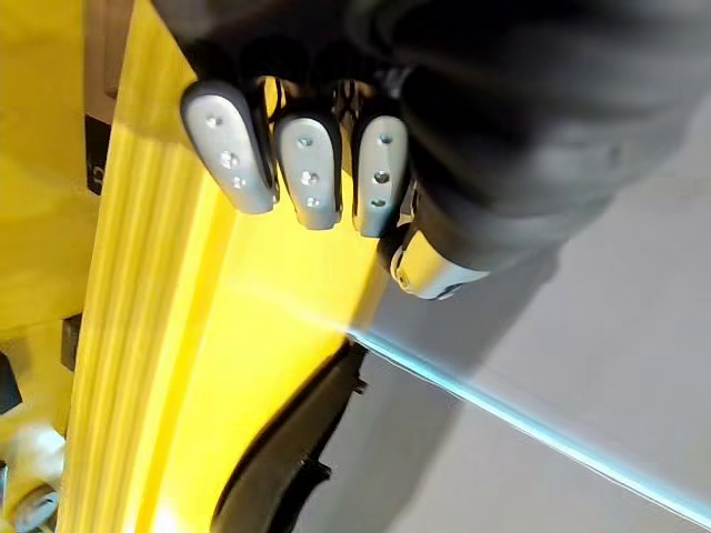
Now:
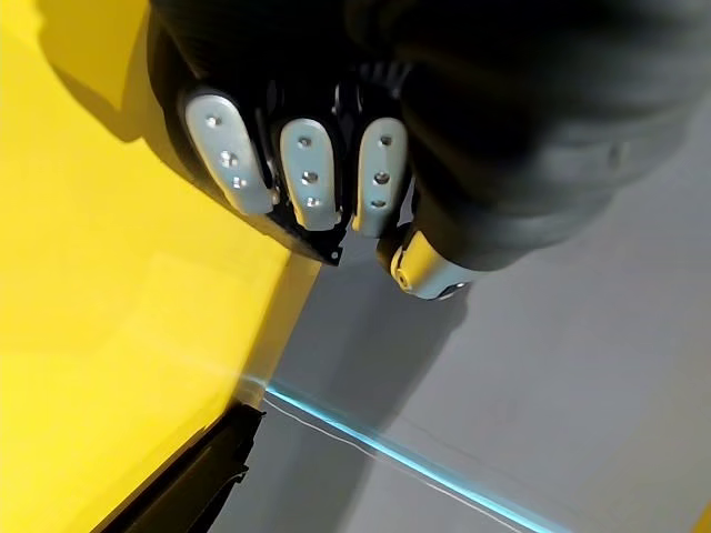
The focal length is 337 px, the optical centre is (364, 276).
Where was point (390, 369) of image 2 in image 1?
[475, 322]
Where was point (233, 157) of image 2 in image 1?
on the gripper
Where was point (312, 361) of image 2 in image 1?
[401, 314]
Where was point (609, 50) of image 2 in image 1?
on the gripper
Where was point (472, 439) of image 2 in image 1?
[560, 391]
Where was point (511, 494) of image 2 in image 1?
[601, 446]
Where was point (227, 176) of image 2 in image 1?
on the gripper
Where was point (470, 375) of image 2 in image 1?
[559, 330]
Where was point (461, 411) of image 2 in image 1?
[549, 364]
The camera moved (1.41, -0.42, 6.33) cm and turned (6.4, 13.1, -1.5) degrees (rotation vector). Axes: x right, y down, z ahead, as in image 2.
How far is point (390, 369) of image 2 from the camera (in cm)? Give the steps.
Same point in image 1: (475, 322)
Lens distortion: small
With the camera's turn undone = (475, 322) rotated by (-6.4, -13.1, 1.5) degrees = (394, 360)
Disparity in y = 360 − 369 = -9 px, too small to triangulate
Depth by eye ≈ 78.6 cm
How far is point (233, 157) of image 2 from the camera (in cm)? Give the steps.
Same point in image 1: it moves with the camera, so can't triangulate
Depth by eye ≈ 9.2 cm
